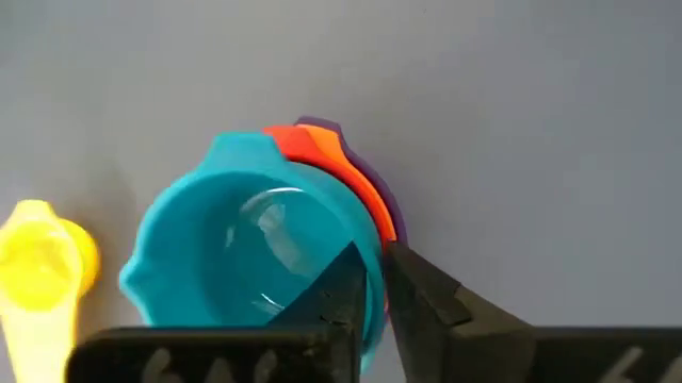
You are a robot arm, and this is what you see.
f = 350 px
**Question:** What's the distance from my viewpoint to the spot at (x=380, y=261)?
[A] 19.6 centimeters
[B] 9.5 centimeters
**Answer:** B

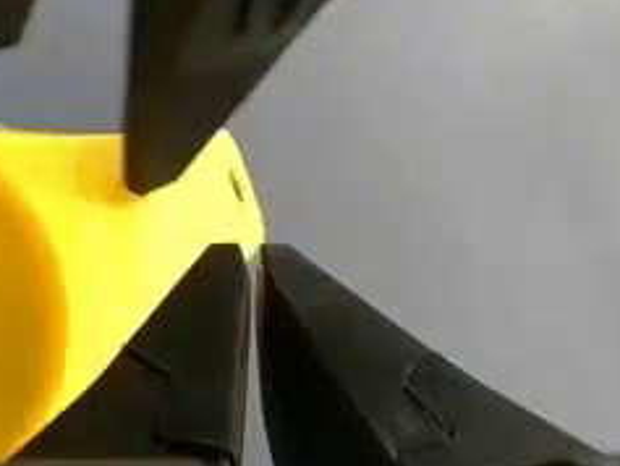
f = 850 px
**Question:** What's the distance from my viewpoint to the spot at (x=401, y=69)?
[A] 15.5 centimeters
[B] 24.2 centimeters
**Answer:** B

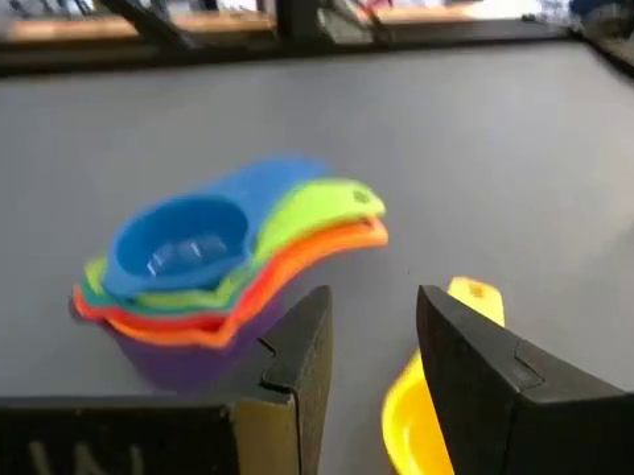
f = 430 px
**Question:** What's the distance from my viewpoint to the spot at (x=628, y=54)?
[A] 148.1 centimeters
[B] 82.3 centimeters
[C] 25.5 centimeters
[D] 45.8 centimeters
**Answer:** D

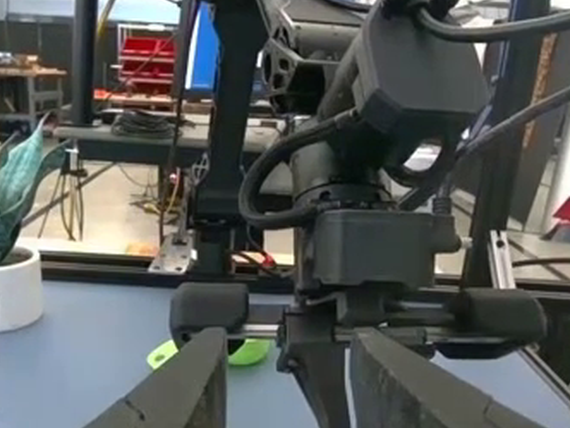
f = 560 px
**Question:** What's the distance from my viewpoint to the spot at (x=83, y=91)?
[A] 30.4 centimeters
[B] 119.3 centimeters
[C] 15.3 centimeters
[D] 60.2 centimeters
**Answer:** B

